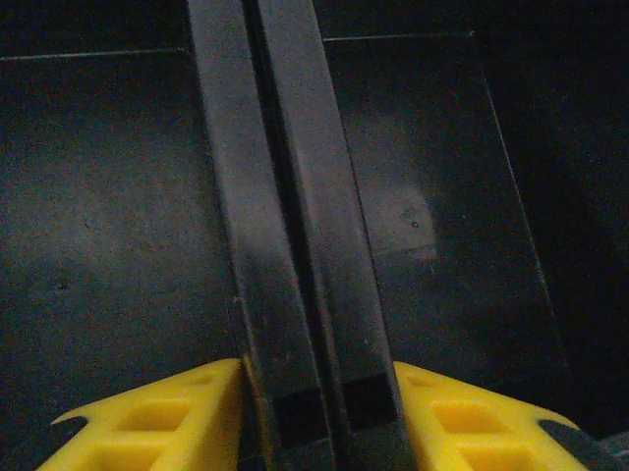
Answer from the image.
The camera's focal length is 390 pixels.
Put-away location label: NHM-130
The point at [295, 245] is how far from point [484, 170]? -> 0.124 m
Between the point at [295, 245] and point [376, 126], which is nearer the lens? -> The point at [295, 245]
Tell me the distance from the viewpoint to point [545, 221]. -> 0.146 m
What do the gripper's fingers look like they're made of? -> Probably molded plastic or rubber
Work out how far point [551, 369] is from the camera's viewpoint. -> 0.145 m
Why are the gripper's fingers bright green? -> The gripper's fingers are actually yellow, not green.
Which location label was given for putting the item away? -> The put-away location label is NHM-130.
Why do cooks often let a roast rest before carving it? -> Resting lets the juices settle back through the meat, so less runs out when it's cut.
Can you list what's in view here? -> I can see two yellow gripper fingers, a pair of dark raised strips side by side with a narrow gap, and dark flat panels on either side.
